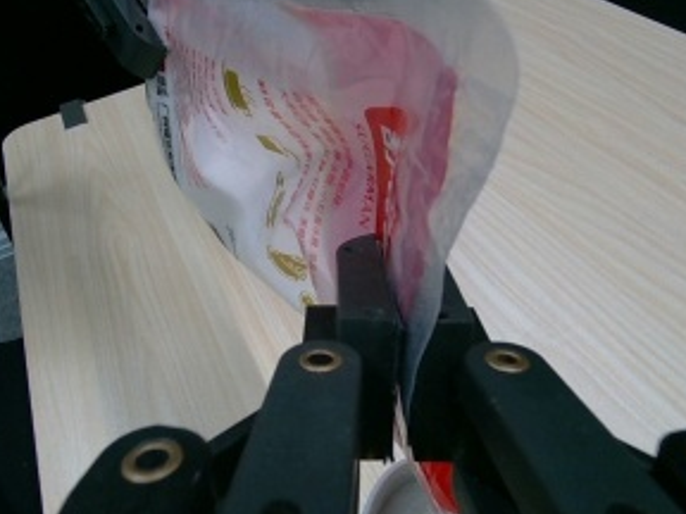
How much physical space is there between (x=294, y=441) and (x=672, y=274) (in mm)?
317

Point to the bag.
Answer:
[313,141]

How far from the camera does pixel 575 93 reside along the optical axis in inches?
16.79

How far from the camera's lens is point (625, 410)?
25.5 centimetres

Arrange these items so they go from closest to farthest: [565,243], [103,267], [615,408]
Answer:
[615,408] < [565,243] < [103,267]

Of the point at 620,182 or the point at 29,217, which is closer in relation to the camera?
the point at 620,182

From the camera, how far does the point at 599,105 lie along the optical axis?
41.4cm

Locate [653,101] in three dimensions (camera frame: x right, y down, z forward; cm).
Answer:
(25.0, -12.5, 41.2)

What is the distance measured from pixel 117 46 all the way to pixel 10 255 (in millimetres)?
1236

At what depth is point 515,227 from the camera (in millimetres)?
338

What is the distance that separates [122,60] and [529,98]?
1.118ft

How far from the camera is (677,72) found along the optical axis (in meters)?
0.43

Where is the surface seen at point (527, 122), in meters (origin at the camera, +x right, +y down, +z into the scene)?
(0.146, -0.107, 0.408)

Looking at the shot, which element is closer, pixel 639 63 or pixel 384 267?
pixel 384 267

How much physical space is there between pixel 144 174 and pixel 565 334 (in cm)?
32.7

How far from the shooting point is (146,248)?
0.36m

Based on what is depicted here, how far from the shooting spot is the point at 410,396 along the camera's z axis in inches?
3.16

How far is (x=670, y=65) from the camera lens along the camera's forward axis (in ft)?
1.45
